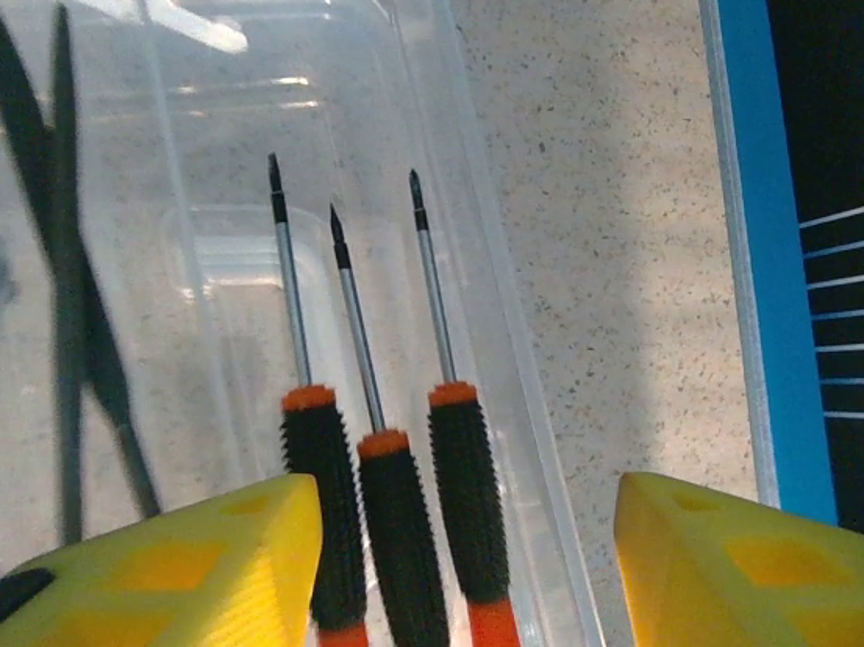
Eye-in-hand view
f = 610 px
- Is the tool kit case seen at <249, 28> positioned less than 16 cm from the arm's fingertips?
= No
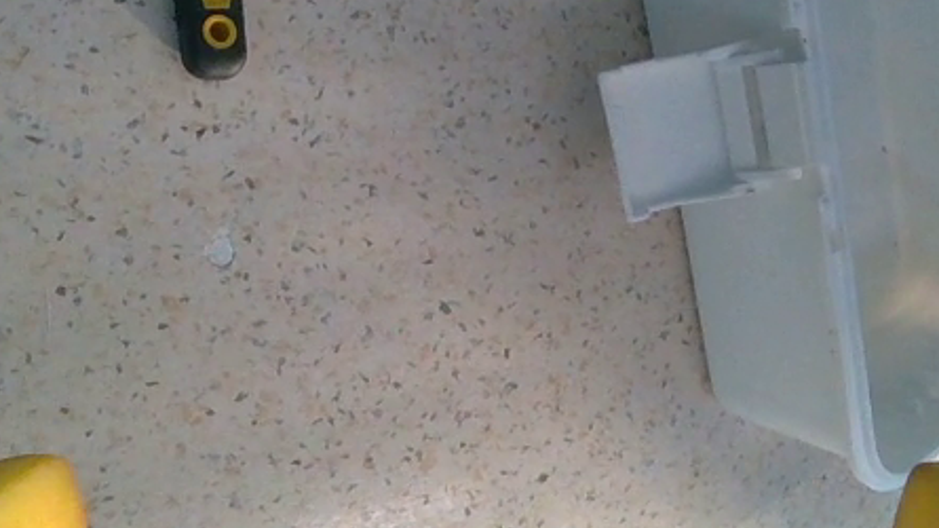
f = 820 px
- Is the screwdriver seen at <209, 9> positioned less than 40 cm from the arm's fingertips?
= Yes
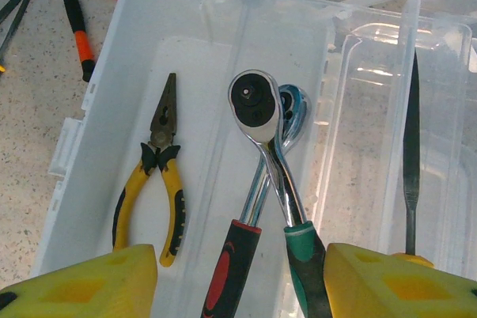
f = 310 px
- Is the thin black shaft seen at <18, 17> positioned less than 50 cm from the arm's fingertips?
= Yes
